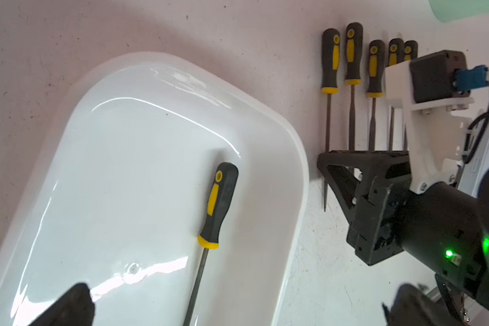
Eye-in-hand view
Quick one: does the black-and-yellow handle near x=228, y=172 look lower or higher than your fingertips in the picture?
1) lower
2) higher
2)

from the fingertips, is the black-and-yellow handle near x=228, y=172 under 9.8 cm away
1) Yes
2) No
2)

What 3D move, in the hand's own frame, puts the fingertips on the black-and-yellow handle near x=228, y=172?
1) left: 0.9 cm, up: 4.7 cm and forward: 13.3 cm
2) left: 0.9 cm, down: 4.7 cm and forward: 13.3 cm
2)

